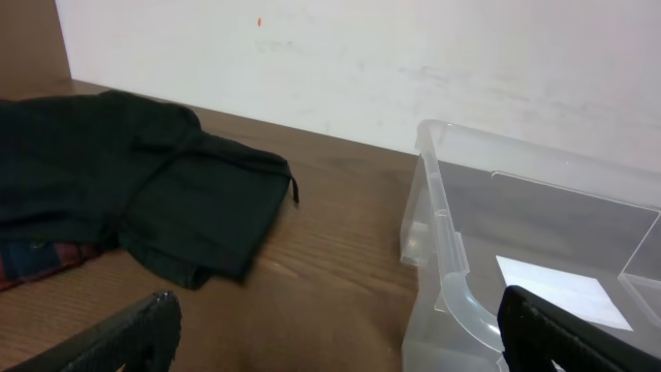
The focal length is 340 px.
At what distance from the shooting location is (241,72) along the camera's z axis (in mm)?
583

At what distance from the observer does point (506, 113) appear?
562 millimetres

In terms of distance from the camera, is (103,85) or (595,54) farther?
(103,85)

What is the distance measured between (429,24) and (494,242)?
13.19 inches

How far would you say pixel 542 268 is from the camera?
387 millimetres

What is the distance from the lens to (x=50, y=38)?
578mm

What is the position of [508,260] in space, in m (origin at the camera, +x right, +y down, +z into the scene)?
(0.205, 0.086, 0.388)

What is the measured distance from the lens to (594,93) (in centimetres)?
53.2

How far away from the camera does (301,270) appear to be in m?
0.332

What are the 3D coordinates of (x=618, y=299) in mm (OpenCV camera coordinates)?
(316, 124, 367)

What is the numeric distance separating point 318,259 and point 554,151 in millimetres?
284

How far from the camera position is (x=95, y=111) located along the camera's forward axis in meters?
0.344

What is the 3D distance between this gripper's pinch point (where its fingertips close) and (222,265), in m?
0.201

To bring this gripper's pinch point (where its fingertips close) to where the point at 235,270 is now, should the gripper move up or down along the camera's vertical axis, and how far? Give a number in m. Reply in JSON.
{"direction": "down", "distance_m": 0.035}

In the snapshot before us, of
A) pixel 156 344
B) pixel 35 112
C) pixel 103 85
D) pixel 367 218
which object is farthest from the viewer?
pixel 103 85

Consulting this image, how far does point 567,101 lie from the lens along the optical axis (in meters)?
0.542

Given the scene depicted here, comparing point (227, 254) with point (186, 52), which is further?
point (186, 52)

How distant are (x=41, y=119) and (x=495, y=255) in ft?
1.606

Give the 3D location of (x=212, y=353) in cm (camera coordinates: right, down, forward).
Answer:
(-8.9, 12.3, 24.6)

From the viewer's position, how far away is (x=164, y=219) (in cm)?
28.1

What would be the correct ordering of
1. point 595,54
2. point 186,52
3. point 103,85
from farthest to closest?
point 103,85, point 186,52, point 595,54

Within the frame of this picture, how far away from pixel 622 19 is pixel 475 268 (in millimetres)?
434

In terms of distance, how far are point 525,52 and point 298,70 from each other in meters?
0.358

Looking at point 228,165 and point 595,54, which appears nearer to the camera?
point 228,165

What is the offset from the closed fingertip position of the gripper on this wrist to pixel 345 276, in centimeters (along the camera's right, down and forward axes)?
(1.4, 5.6, 24.1)

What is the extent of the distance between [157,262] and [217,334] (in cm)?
7.8

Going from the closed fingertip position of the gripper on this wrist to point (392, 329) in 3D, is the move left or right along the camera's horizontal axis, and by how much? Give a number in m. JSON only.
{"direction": "right", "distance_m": 0.054}
